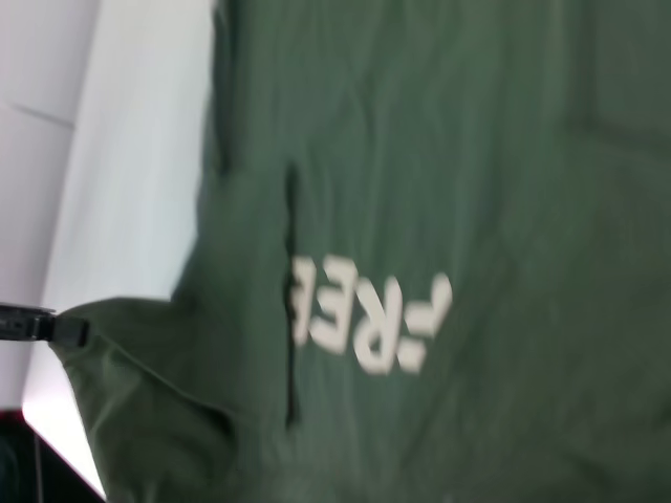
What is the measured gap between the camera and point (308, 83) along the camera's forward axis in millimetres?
454

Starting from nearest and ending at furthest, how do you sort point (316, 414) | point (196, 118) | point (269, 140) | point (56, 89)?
1. point (316, 414)
2. point (269, 140)
3. point (196, 118)
4. point (56, 89)

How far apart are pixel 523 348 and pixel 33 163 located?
0.835 meters

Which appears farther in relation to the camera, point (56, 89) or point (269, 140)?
point (56, 89)

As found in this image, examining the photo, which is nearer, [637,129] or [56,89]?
[637,129]

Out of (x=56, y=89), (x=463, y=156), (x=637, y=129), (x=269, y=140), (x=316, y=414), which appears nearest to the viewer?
(x=637, y=129)

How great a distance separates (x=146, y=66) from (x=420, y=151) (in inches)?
18.33

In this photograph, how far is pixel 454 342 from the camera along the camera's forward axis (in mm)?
315

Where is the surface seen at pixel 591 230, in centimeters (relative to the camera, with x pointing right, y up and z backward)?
(10.6, 1.0, -27.0)

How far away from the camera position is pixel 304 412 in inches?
15.78

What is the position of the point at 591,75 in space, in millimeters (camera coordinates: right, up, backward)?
(108, 77, -278)

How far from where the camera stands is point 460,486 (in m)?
0.302

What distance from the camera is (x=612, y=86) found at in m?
0.268

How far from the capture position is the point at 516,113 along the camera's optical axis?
309mm

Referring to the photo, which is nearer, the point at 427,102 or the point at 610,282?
the point at 610,282

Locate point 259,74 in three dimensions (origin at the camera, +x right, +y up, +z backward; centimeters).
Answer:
(-6.5, 14.2, -50.4)

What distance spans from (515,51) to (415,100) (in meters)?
0.069

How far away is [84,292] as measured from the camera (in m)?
0.747

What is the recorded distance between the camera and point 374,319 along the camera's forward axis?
36.4 centimetres

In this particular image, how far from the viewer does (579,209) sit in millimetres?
275

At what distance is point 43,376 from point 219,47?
50.8 cm

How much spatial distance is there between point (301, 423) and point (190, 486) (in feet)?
0.354

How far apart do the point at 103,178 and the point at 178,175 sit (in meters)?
0.201
